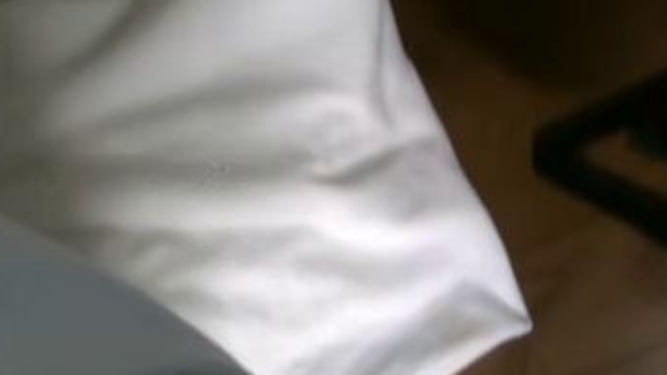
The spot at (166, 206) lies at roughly 23 cm from the camera.
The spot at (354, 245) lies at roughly 26 cm from the camera.
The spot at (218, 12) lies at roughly 24 cm from the camera.
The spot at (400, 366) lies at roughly 26 cm from the camera.
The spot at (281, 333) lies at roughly 24 cm from the camera.
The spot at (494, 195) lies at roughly 29 cm from the camera.
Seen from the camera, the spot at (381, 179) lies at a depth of 27 cm.
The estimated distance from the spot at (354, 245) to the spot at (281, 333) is 5 cm.
